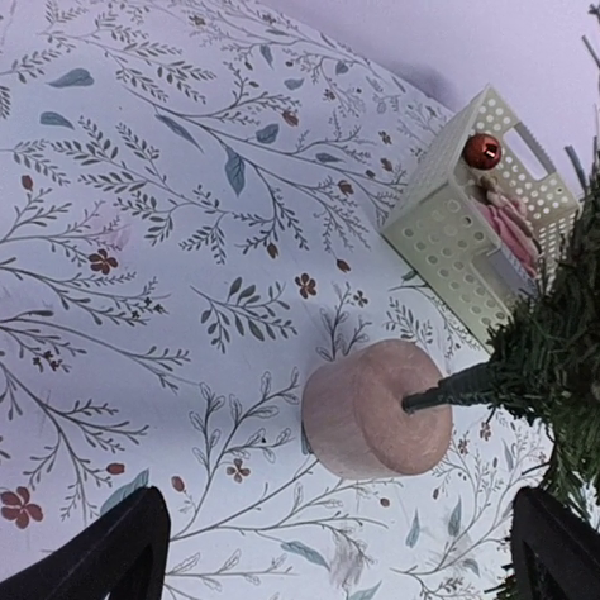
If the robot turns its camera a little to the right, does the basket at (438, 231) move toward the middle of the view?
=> Yes.
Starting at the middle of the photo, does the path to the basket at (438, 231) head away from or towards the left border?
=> Away from.
